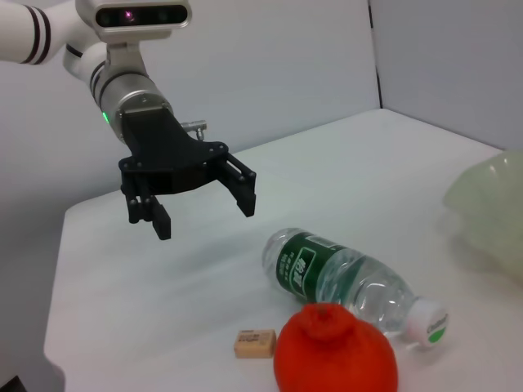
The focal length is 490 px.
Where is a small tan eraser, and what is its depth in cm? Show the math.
Position in the image: (253, 343)
Edge pixels: (254, 330), (254, 358)
Size in pixels = 358 - 330 = 28 px
Actual size: about 2.3 cm
Distance = focal length * actual size / size in pixels = 490 * 2.3 / 28 = 40.2 cm
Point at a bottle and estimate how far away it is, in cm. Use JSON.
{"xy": [322, 271], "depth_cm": 41.7}
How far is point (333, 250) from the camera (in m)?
0.428
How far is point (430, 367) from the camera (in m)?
0.370
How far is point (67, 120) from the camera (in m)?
0.815
